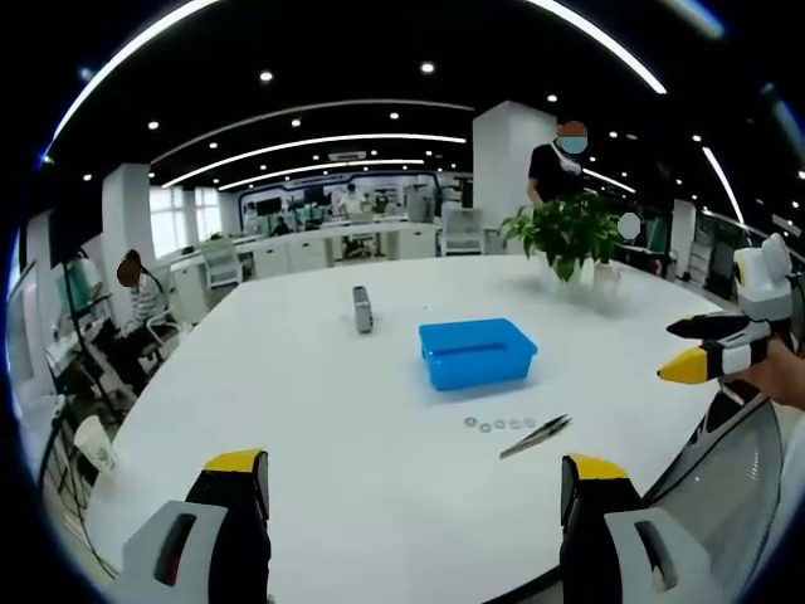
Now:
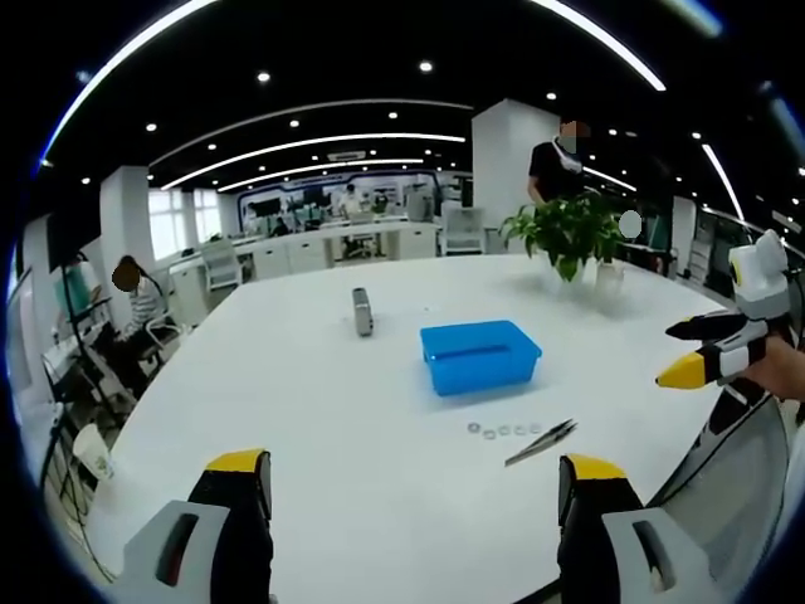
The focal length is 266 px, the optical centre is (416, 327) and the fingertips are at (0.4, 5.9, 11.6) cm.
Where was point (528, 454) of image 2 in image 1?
[523, 446]
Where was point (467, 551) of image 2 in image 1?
[462, 543]
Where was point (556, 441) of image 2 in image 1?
[551, 435]
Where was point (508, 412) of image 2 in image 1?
[504, 406]
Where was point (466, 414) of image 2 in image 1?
[463, 409]
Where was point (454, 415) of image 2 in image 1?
[451, 410]
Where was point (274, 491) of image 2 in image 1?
[271, 491]
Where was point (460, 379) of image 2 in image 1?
[458, 375]
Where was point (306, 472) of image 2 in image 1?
[305, 466]
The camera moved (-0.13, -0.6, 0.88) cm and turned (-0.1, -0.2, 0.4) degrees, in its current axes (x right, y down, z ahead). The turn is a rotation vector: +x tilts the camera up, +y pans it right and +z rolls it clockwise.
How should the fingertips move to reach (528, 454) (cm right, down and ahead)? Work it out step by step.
Same point in image 1: (523, 446)
Lens distortion: too large to triangulate
Estimated depth ≈ 26.4 cm
Right of the camera ≈ 13.1 cm
Down from the camera ≈ 14.7 cm
From the fingertips = (right, down, depth) − fingertips = (13.1, 14.7, 26.4) − (0.4, 5.9, 11.6) = (12.7, 8.8, 14.8) cm
Between the fingers? no
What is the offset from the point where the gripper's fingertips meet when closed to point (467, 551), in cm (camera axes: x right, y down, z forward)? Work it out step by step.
Same point in image 1: (462, 543)
Lens distortion: too large to triangulate
Estimated depth ≈ 16.8 cm
Right of the camera ≈ 4.5 cm
Down from the camera ≈ 19.7 cm
From the fingertips = (right, down, depth) − fingertips = (4.5, 19.7, 16.8) − (0.4, 5.9, 11.6) = (4.1, 13.8, 5.2) cm
Between the fingers? no
